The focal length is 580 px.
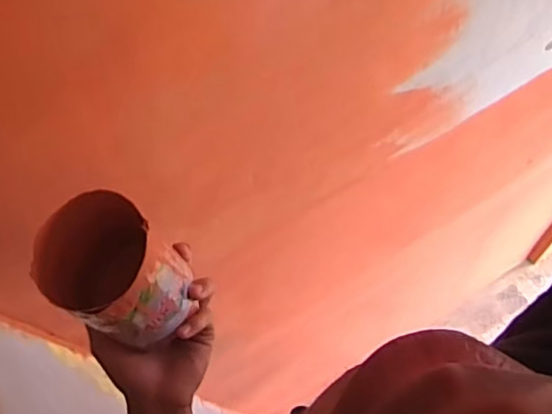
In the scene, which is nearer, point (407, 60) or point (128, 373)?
point (128, 373)

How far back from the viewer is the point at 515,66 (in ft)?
2.728

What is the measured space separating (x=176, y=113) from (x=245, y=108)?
76 mm

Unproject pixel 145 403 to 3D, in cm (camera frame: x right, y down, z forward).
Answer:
(-11.1, 16.8, 50.5)

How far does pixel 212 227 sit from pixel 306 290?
77.9 centimetres

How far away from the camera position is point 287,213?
885 mm

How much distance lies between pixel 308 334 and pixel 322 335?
0.135 ft

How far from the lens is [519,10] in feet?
2.333

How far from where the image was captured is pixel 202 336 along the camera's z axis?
0.516 metres

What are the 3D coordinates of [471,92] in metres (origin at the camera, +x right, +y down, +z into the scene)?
(0.287, -0.169, 0.834)

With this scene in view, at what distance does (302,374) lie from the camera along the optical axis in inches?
68.75

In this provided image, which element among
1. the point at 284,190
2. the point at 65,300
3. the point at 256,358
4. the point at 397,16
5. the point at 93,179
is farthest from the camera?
the point at 256,358

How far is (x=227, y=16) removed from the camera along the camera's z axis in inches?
19.77

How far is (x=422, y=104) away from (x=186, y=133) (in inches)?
14.78

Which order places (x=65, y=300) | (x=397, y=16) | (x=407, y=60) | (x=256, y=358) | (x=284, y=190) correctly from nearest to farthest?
(x=65, y=300)
(x=397, y=16)
(x=407, y=60)
(x=284, y=190)
(x=256, y=358)

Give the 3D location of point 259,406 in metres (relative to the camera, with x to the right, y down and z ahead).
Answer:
(-0.048, 0.602, 1.769)

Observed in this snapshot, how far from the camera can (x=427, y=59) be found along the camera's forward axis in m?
0.719

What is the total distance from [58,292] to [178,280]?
0.088 metres

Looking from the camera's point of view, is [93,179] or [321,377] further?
[321,377]

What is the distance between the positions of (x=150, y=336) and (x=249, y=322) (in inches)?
42.74

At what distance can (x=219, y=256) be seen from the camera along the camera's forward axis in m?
0.862

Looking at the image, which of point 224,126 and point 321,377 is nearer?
point 224,126

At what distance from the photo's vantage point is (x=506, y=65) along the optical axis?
817 mm
